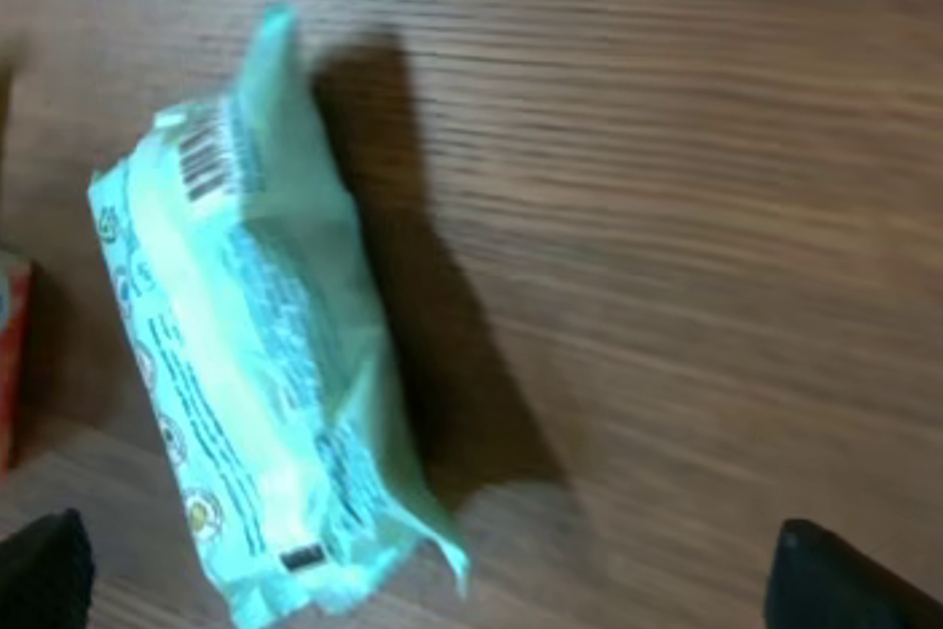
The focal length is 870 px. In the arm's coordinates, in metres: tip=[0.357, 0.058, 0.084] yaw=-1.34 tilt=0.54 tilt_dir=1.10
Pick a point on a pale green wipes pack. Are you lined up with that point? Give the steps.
Pale green wipes pack: pixel (226, 215)
Where the gripper would land: (622, 371)
Error right in the image ≈ -0.073 m
Error up in the image ≈ 0.033 m
Image right, in the arm's axes = (cos(yaw), sin(yaw)) = (cos(-1.34), sin(-1.34)) = (0.229, -0.973)
Image up, in the arm's axes = (-sin(yaw), cos(yaw)) = (0.973, 0.229)
Move = error right * image right + error up * image up = -0.073 * (0.229, -0.973) + 0.033 * (0.973, 0.229) = (0.015, 0.079) m
New position = tip + move = (0.357, 0.058) + (0.015, 0.079) = (0.372, 0.137) m
Length of the move = sqrt(0.015^2 + 0.079^2) = 0.080 m
Lined up (within 0.02 m)? 0.080 >= 0.02, so no
